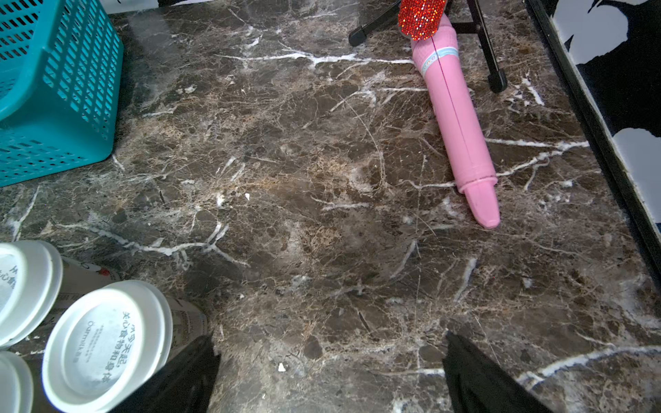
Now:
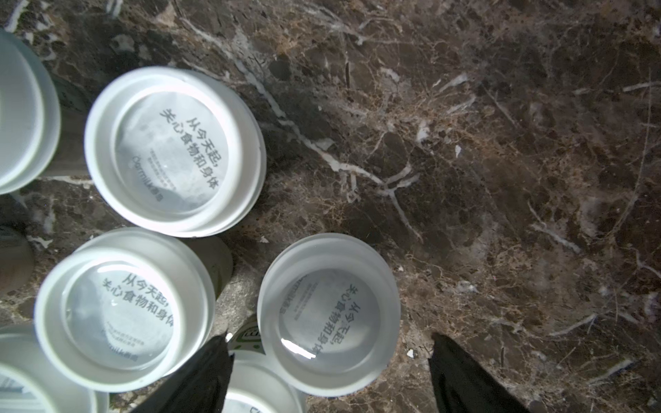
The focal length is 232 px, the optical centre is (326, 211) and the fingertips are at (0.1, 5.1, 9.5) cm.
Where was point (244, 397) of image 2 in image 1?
out of view
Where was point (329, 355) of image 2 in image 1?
[116, 376]
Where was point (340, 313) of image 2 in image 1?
[124, 339]
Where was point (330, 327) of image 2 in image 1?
[115, 354]
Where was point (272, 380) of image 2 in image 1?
out of view
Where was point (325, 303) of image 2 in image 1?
[111, 337]
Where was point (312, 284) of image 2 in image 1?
[99, 328]
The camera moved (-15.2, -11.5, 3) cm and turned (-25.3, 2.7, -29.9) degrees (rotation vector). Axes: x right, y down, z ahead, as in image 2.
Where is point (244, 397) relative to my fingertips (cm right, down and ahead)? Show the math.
Same point in image 1: out of view, so can't triangulate
Estimated depth ≈ 10.7 cm
Right of the camera ≈ -3.8 cm
Down from the camera ≈ 8.0 cm
From the fingertips = (right, down, depth) - fingertips = (-3.8, 8.0, 10.7) - (0.1, 5.1, 9.5) = (-3.9, 2.9, 1.2) cm
Between the fingers? no
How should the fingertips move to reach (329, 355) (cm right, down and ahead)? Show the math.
Same point in image 1: (116, 376)
Lens distortion: small
With the camera's turn undone = (116, 376) rotated by (25.3, -2.7, 29.9) degrees = (89, 146)
Shift in x = 89 - 329 = -240 px
Pixels from centre = 89 - 326 = -237 px
Depth = (focal length * move right - pixels from centre * move ahead) / shift = (232 * (-15.2) - (-237) * 3) / (-240) = (-3526.4 - (-711)) / (-240) = -2815.4 / (-240) = 11.7 cm
Right of the camera ≈ 0.2 cm
Down from the camera ≈ 6.7 cm
From the fingertips = (right, down, depth) - fingertips = (0.2, 6.7, 11.7) - (0.1, 5.1, 9.5) = (0.1, 1.6, 2.2) cm
Between the fingers? no
